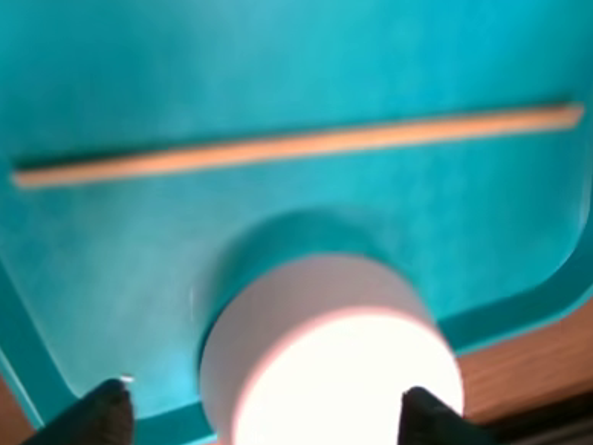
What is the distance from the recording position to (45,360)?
0.695ft

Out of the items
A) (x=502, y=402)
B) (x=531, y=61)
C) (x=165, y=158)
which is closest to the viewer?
(x=165, y=158)

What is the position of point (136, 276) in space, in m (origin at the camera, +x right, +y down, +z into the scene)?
(-0.069, 0.023, 0.211)

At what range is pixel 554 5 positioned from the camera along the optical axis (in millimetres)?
215

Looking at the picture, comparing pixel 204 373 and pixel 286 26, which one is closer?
pixel 286 26

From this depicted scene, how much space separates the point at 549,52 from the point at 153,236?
18.9cm

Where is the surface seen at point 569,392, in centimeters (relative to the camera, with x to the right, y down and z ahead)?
(17.6, 11.0, 32.7)

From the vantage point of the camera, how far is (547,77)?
22.8 centimetres

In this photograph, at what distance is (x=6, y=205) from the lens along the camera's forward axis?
185 millimetres

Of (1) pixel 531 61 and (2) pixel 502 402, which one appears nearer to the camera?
(1) pixel 531 61

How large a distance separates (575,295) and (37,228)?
0.863 feet

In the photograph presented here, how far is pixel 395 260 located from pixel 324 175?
6.0 centimetres

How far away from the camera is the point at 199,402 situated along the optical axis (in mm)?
246

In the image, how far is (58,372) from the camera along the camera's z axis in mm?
218

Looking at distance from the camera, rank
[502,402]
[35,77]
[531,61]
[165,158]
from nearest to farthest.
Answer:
1. [35,77]
2. [165,158]
3. [531,61]
4. [502,402]

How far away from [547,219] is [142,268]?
0.202 meters

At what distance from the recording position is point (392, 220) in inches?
9.26

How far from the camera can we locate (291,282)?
8.52 inches

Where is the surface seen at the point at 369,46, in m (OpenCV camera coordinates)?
(0.028, -0.069, 0.199)

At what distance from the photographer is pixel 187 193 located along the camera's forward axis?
202mm

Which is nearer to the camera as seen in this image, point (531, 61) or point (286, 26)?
point (286, 26)

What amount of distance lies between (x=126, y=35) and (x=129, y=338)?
13.0 cm

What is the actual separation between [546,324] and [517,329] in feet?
0.145
